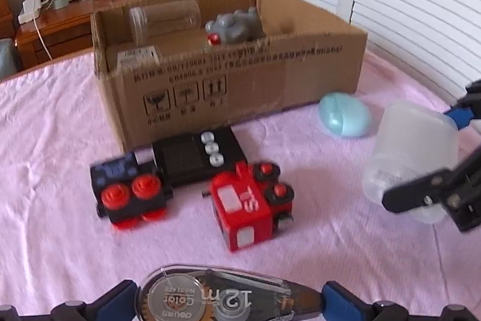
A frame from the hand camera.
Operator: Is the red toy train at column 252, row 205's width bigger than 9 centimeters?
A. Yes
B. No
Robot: B
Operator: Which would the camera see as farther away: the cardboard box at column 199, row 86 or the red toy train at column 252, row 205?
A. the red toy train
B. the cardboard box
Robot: B
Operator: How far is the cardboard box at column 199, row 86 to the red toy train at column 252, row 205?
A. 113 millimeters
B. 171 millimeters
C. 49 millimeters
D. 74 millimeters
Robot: A
